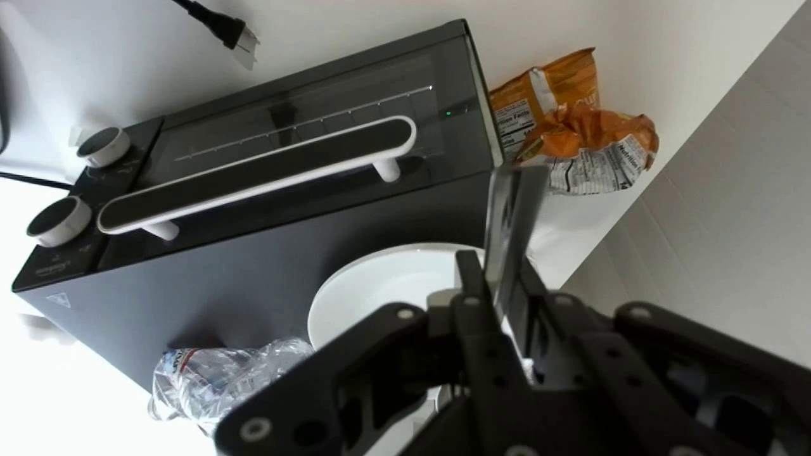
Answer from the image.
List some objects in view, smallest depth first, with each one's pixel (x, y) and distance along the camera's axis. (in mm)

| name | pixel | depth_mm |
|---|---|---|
| white plate | [408, 274] | 290 |
| black toaster oven | [222, 221] | 306 |
| crumpled clear plastic bottle | [201, 386] | 355 |
| orange snack bag | [587, 150] | 408 |
| orange snack bag | [519, 104] | 443 |

